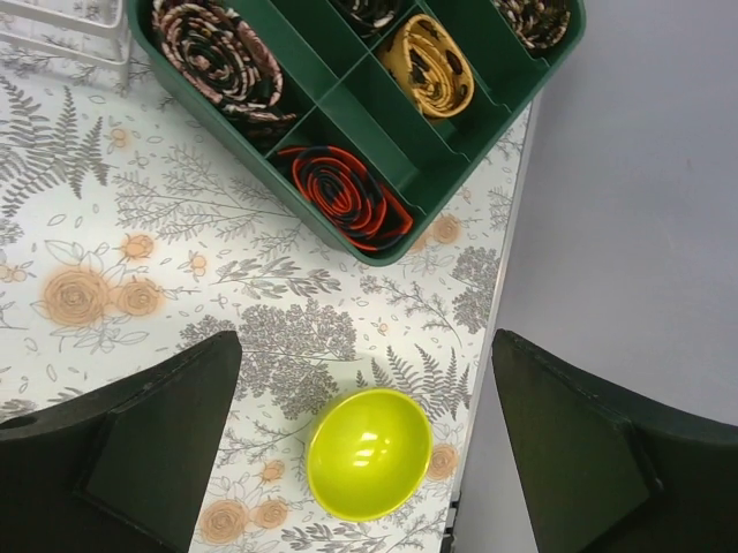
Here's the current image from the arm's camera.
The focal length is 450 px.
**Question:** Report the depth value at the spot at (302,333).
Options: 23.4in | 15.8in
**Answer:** 15.8in

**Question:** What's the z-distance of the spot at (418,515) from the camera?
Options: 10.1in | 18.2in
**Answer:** 18.2in

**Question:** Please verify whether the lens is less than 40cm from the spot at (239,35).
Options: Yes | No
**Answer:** Yes

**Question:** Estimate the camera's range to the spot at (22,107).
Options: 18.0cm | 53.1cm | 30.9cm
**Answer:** 30.9cm

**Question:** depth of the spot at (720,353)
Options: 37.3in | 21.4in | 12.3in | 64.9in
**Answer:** 12.3in

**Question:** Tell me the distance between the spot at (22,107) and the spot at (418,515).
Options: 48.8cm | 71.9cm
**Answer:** 48.8cm

